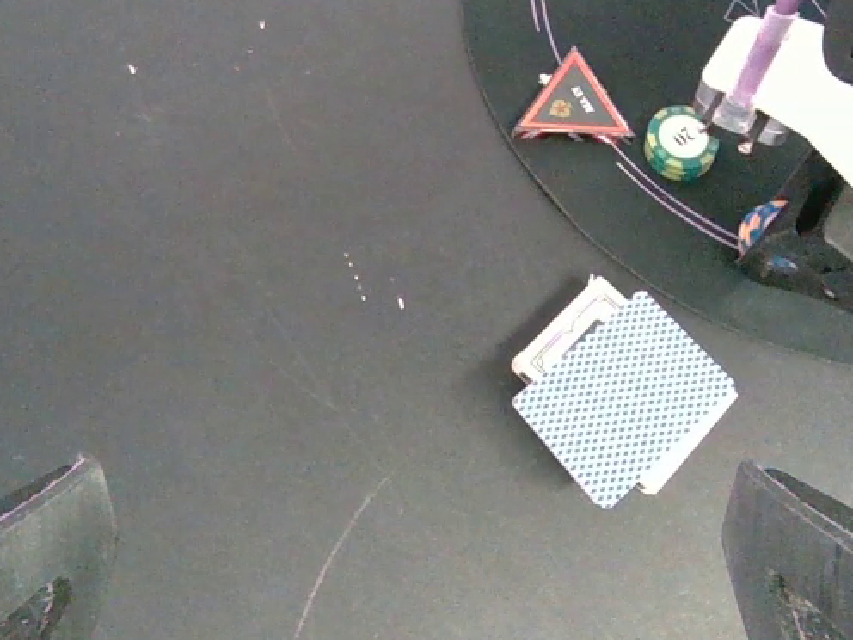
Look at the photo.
Do we move right or left to line up with the green poker chip @ (681, 150)? Answer: right
How far ahead of your fingertips is the green poker chip @ (681, 150), counting only the way the gripper faces in centimetres? Answer: 29.6
